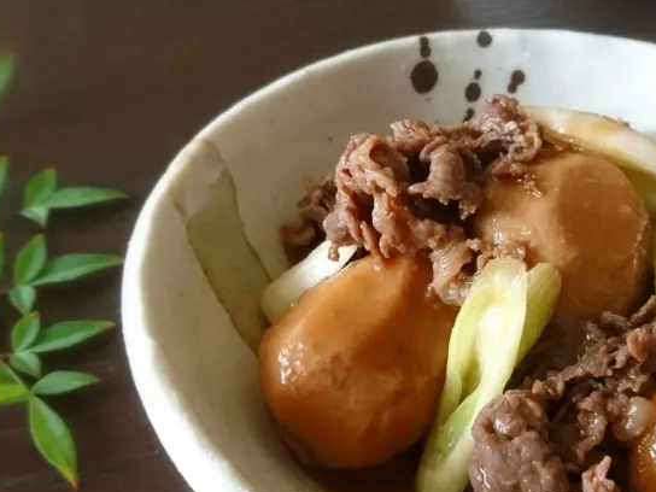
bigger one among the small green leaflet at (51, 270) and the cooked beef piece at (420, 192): the cooked beef piece
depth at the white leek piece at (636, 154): 31.5 cm
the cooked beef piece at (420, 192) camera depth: 30.6 cm
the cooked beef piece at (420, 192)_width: 4.1 cm
